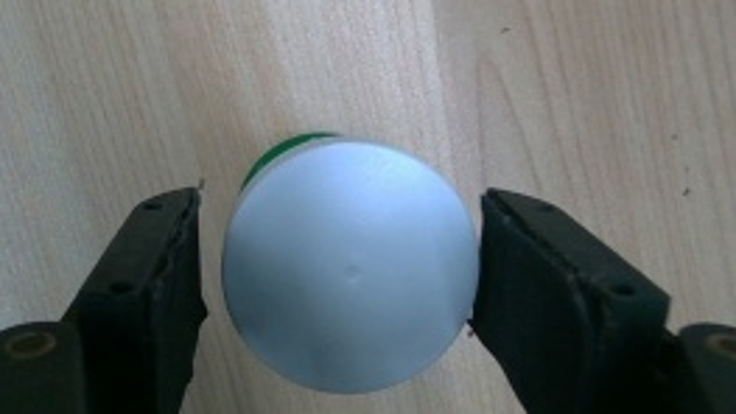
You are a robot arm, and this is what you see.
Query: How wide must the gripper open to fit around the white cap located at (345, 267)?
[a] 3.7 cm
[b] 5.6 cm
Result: a
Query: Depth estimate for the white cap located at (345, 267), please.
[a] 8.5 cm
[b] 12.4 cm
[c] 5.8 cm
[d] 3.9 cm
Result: a
